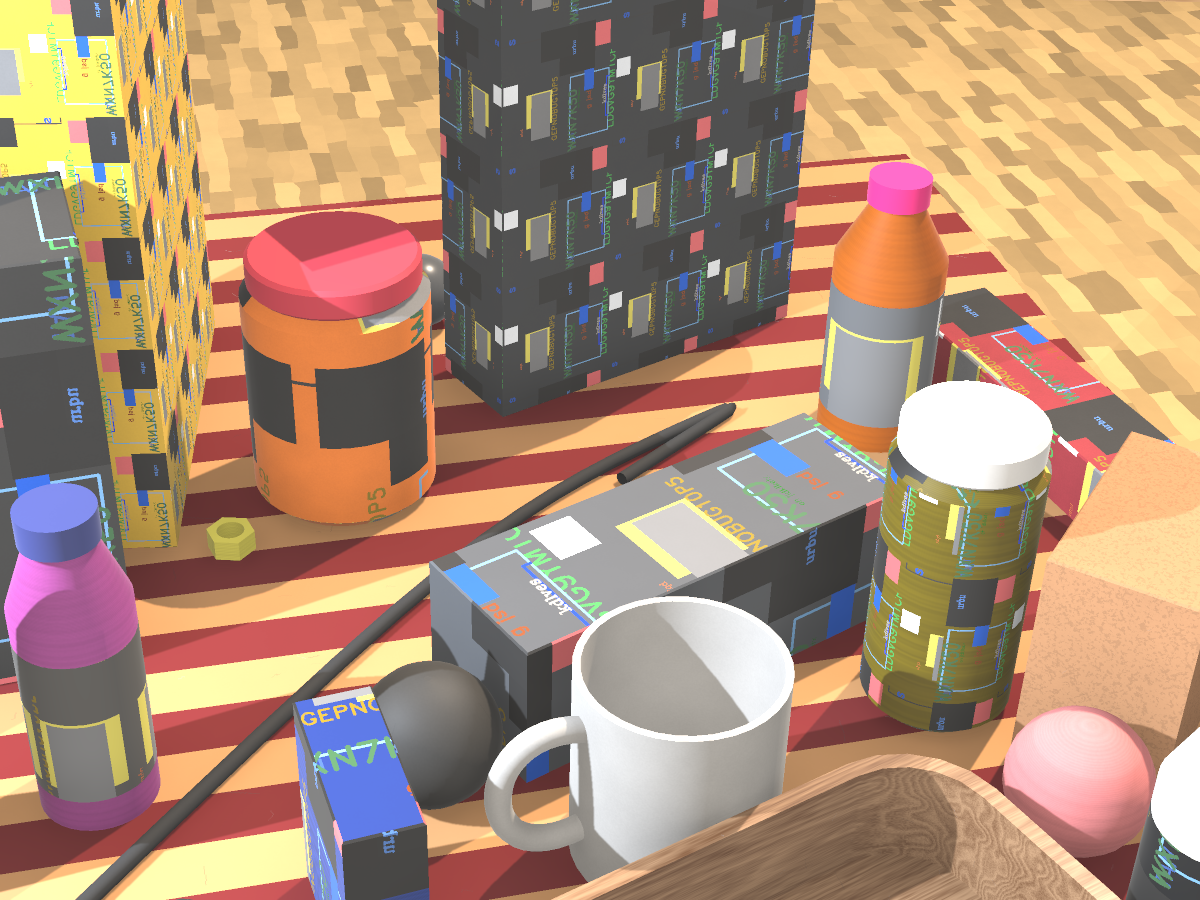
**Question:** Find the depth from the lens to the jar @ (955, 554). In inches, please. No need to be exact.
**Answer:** 29 inches

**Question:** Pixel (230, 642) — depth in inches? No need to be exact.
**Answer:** 33 inches

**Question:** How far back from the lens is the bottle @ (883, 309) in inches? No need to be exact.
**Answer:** 36 inches

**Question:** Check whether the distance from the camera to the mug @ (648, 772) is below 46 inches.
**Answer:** Yes

